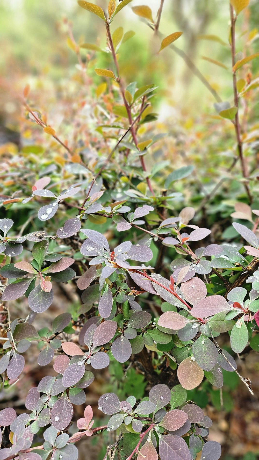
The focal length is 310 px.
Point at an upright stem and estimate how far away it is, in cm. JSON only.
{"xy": [237, 103], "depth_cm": 29.7}
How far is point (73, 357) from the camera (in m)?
0.197
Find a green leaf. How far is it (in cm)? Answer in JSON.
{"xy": [239, 336], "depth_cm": 17.1}
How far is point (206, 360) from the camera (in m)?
0.171
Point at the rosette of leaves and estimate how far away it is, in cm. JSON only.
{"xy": [93, 353], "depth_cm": 20.2}
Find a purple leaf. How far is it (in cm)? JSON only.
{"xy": [209, 307], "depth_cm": 17.8}
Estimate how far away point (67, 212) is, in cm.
33.2
